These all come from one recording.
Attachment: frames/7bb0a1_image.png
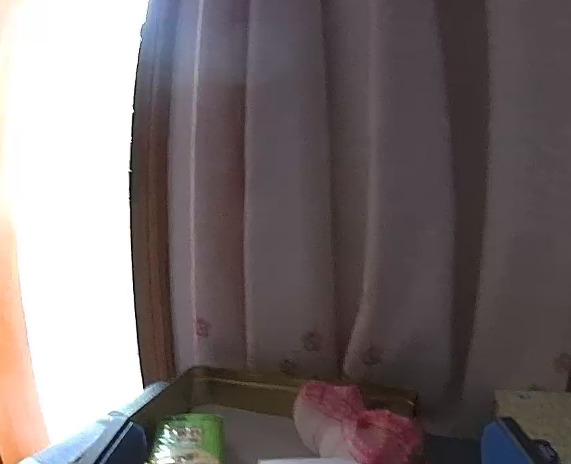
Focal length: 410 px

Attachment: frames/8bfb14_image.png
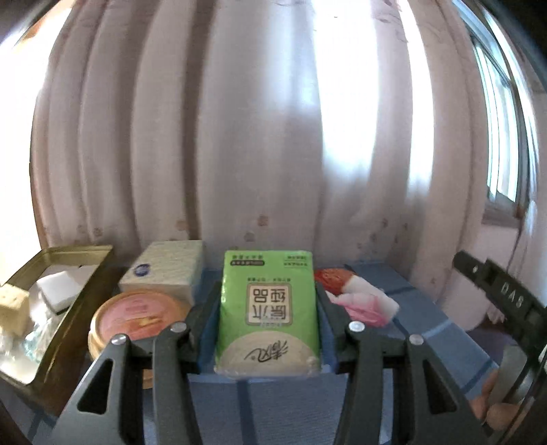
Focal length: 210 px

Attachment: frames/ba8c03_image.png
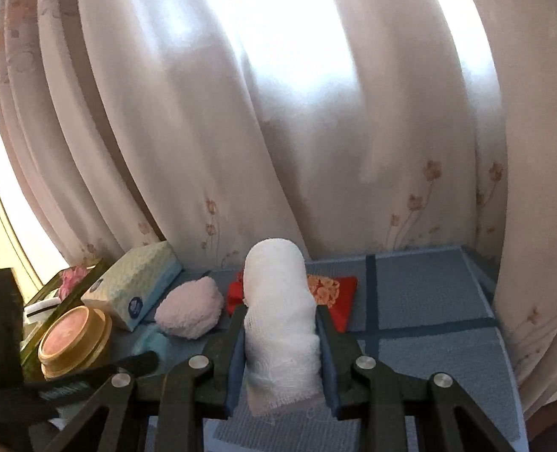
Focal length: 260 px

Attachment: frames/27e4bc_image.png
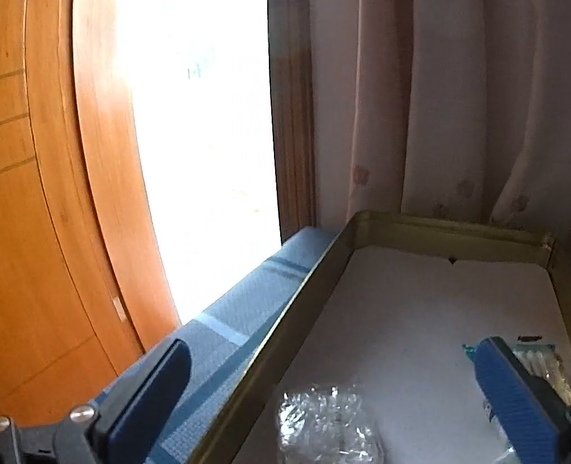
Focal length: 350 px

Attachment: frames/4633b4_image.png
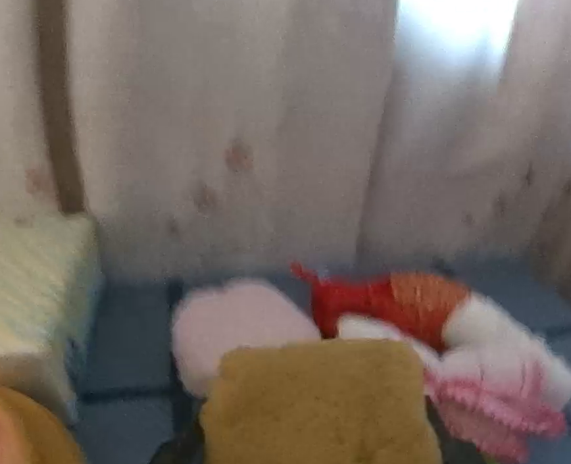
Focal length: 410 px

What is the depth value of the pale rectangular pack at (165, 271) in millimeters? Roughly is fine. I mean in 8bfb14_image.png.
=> 225
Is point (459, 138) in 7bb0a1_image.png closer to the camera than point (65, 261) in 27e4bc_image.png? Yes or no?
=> yes
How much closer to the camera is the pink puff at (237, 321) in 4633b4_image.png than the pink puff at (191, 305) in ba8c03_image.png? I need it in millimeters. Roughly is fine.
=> 42
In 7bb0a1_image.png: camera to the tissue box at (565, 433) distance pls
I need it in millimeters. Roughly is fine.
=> 196
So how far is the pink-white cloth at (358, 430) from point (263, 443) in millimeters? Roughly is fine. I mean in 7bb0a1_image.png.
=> 92
